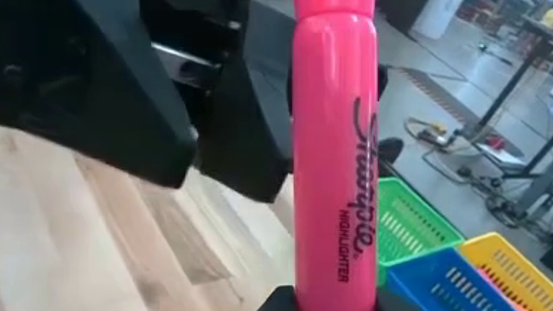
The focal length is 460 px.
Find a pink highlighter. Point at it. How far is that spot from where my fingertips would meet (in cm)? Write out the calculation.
Where the fingertips would meet: pixel (335, 303), depth ≈ 10.9 cm
Pink highlighter: pixel (334, 236), depth ≈ 8.9 cm
Forward = object depth − fingertip depth = 8.9 − 10.9 = -2.0 cm
Right of the fingertips ≈ -0.2 cm
Down from the fingertips ≈ -1.6 cm
Straight-line distance = √(forward² + right² + down²) = √((-2.0)² + (-0.2)² + (-1.6)²) = 2.6 cm
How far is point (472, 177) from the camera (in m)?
3.231
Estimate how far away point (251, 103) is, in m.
0.121
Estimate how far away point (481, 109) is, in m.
3.872
